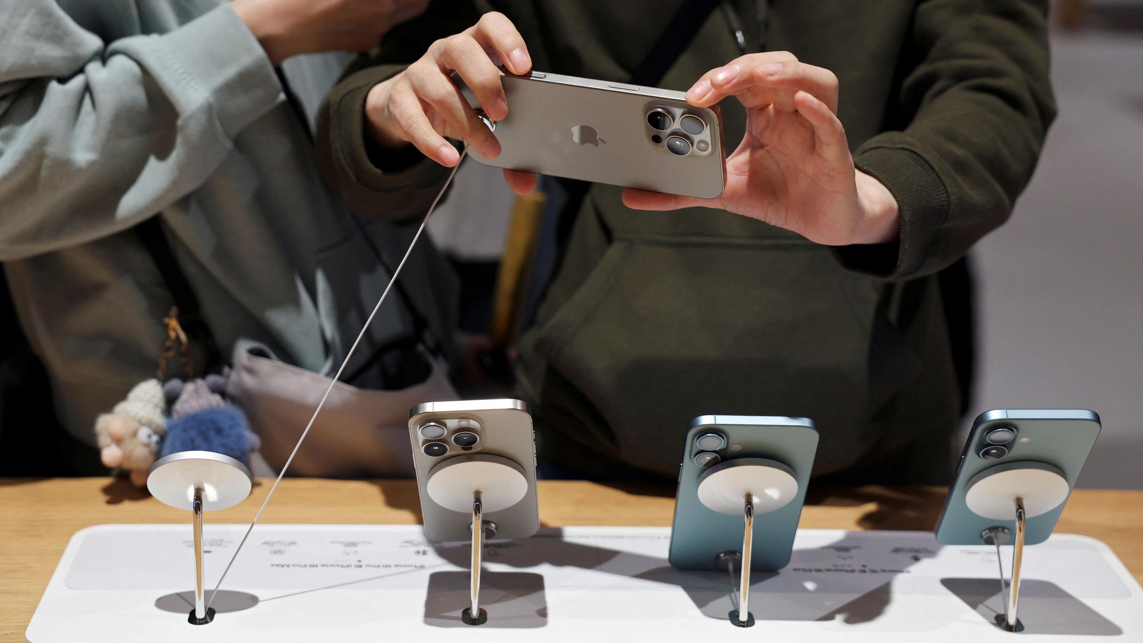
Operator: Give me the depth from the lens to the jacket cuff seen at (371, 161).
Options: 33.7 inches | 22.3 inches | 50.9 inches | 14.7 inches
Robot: 33.7 inches
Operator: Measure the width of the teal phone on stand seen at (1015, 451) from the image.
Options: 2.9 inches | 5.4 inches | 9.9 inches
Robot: 2.9 inches
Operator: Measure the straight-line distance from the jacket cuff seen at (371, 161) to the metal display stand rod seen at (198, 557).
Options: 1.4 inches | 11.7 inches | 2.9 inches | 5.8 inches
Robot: 11.7 inches
